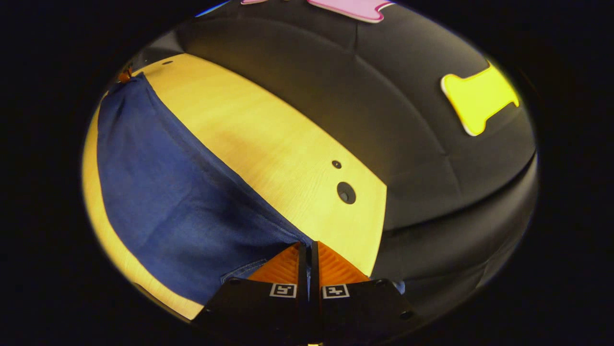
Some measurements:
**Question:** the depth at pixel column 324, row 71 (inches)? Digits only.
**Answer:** 8.5

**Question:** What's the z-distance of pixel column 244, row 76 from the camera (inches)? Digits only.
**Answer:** 10.9

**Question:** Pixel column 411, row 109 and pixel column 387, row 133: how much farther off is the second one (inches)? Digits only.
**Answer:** 2.7

